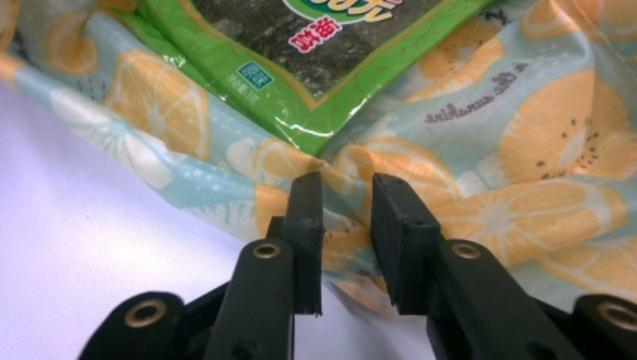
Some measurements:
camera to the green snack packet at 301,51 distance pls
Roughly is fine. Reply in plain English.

Approximately 12cm.

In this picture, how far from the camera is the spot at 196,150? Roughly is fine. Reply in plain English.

Roughly 10cm from the viewpoint.

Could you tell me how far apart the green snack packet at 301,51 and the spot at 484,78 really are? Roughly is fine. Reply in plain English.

I get 6cm.

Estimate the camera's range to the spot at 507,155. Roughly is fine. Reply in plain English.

It's roughly 10cm from the lens.

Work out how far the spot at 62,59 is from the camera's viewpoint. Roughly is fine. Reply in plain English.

Estimated at 11cm.

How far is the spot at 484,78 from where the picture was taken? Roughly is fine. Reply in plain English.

10cm.

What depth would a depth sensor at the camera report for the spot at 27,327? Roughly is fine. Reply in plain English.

About 11cm.

